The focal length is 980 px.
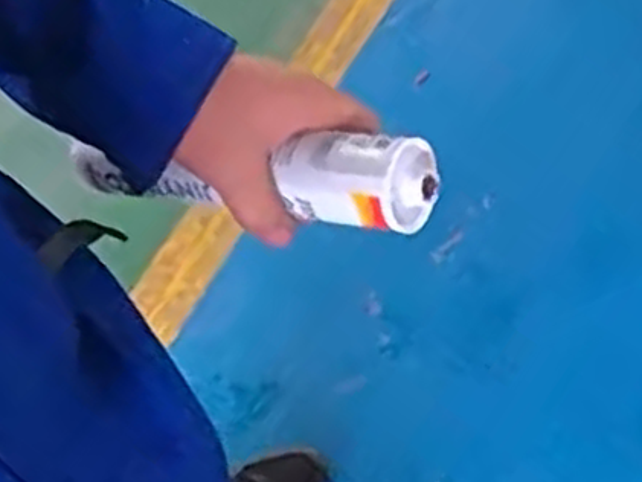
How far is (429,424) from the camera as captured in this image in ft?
4.710

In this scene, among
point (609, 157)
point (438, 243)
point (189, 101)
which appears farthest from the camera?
point (609, 157)

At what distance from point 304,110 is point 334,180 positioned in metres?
0.040

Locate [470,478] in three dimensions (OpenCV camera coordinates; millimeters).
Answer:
(213, 339, 1396)

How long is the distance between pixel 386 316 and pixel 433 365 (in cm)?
10.3

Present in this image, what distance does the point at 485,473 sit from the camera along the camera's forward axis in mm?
1401

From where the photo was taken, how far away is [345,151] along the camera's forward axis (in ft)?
1.661

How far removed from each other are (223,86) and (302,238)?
1078 millimetres

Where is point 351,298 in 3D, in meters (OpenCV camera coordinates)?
(0.047, 0.087, 1.512)

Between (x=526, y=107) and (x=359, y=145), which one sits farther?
(x=526, y=107)

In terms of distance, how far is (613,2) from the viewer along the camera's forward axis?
6.207 feet

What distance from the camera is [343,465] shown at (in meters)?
1.388

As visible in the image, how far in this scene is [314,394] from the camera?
144.9cm

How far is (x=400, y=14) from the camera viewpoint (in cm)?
193.9

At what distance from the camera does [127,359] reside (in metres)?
0.516

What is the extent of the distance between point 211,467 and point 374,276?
3.247 ft

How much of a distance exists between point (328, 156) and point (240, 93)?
2.11 inches

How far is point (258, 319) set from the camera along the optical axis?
5.065 feet

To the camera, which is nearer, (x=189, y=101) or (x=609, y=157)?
(x=189, y=101)

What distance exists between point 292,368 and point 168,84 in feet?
3.355

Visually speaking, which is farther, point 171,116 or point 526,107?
point 526,107

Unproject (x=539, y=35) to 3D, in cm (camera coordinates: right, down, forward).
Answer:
(43.6, -41.5, 193.1)

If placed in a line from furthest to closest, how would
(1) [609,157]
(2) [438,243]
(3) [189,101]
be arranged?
(1) [609,157]
(2) [438,243]
(3) [189,101]
